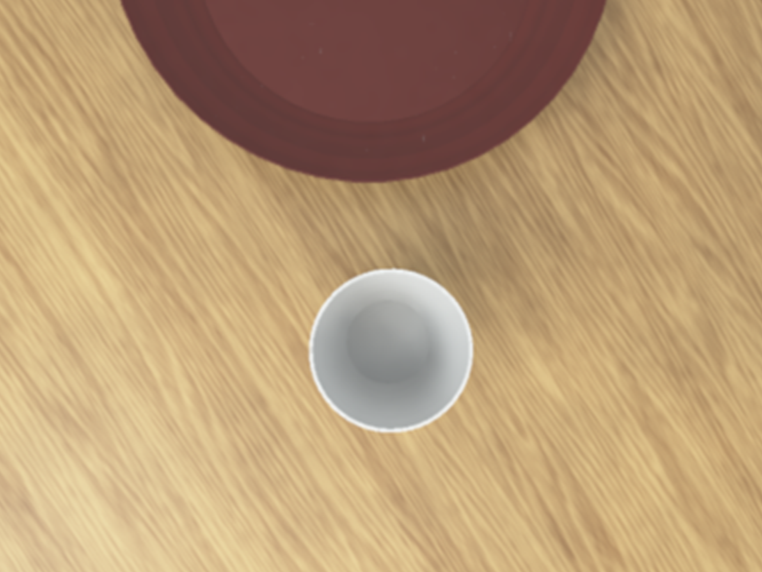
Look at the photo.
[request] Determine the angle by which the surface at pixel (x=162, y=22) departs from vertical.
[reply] 54°
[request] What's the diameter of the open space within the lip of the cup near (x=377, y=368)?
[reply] 0.066 meters
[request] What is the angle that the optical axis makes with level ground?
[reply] 88°
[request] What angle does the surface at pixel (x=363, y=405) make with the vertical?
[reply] 8°
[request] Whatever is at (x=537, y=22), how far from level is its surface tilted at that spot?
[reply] 34°
